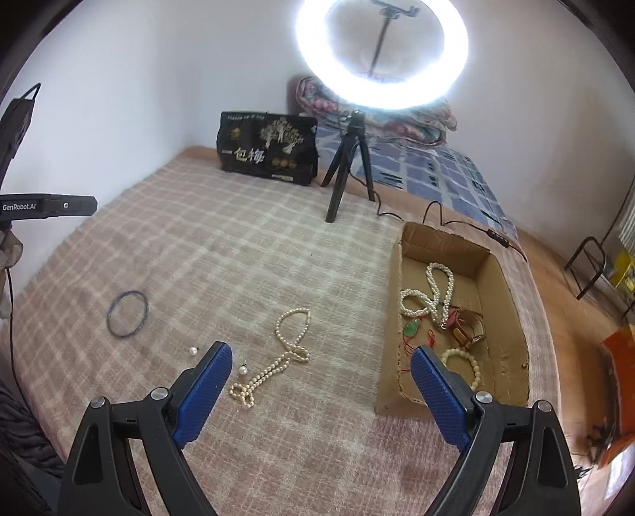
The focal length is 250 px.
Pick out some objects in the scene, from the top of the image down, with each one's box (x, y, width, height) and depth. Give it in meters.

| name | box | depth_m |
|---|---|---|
| folded floral blanket | [296, 76, 161, 72] | 0.872 |
| black package bag | [217, 112, 101, 73] | 0.455 |
| cardboard box | [375, 223, 154, 195] | 0.329 |
| pearl necklace | [400, 262, 54, 67] | 0.289 |
| pearl necklace | [229, 308, 81, 100] | 0.203 |
| brown leather bracelet | [446, 308, 39, 41] | 0.286 |
| green jade pendant | [403, 319, 17, 19] | 0.272 |
| pearl necklace | [441, 348, 40, 44] | 0.248 |

